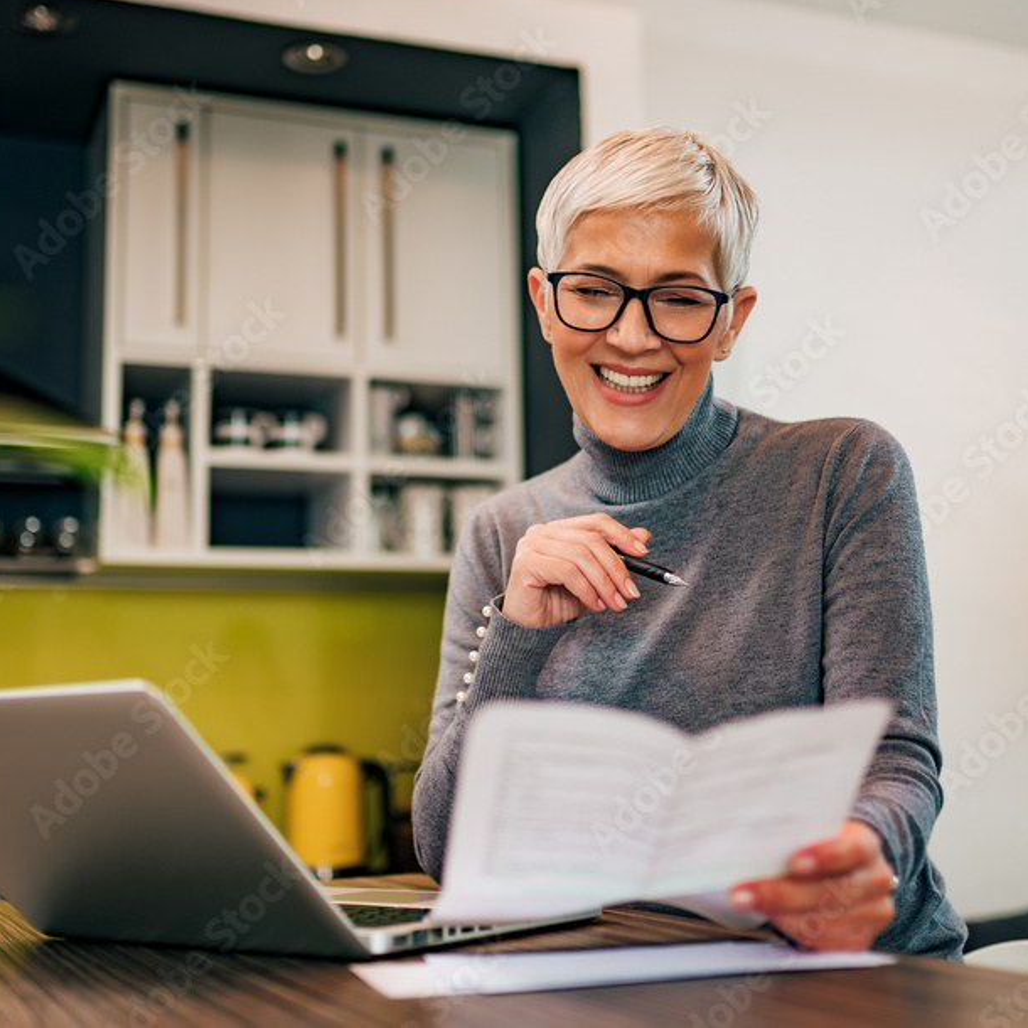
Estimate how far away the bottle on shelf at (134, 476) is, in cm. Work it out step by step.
Edges: (130, 401), (130, 553)
Physical size ≈ 30.0 cm
Size in pixels = 553 - 401 = 152 px
Focal length ≈ 1340 px
Distance from the camera = focal length × physical size / size in pixels = 1340 × 30.0 / 152 = 264.5 cm
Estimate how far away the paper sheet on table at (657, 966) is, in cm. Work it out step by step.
Edges: (361, 980), (885, 956)
Physical size ≈ 29.8 cm
Size in pixels = √((885 - 361)² + (980 - 956)²) = 525 px
Distance from the camera = focal length × physical size / size in pixels = 1340 × 29.8 / 525 = 76.1 cm
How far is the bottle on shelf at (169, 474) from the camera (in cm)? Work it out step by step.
Edges: (171, 399), (171, 549)
Physical size ≈ 30.3 cm
Size in pixels = 549 - 399 = 150 px
Distance from the camera = focal length × physical size / size in pixels = 1340 × 30.3 / 150 = 270.7 cm
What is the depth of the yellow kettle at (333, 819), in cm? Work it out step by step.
Edges: (330, 743), (330, 878)
Physical size ≈ 28.4 cm
Size in pixels = 878 - 743 = 135 px
Distance from the camera = focal length × physical size / size in pixels = 1340 × 28.4 / 135 = 281.9 cm
